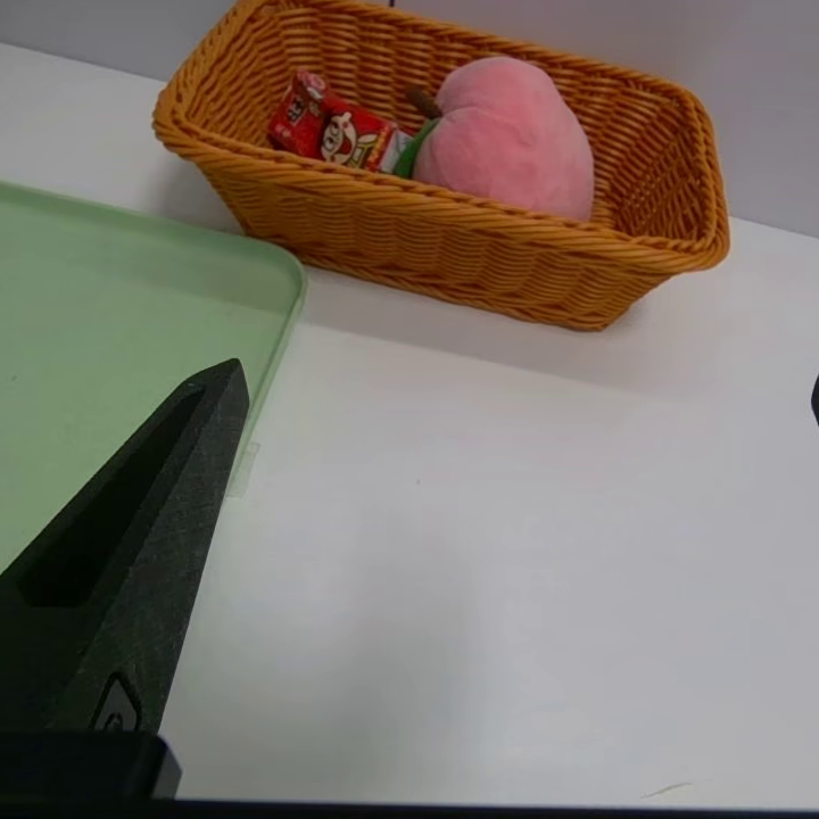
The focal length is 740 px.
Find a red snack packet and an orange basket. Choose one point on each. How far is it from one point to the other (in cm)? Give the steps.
Red snack packet: pixel (324, 129), depth ≈ 42.8 cm
Orange basket: pixel (521, 263), depth ≈ 38.3 cm
Gap in the image plane ≈ 14.1 cm
Depth gap = 42.8 - 38.3 = 4.5 cm
Distance = √(gap in the image plane² + depth gap²) = √(14.1² + 4.5²) = 14.8 cm
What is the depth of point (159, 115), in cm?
34.6
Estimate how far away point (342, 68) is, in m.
0.48
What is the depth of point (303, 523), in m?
0.32
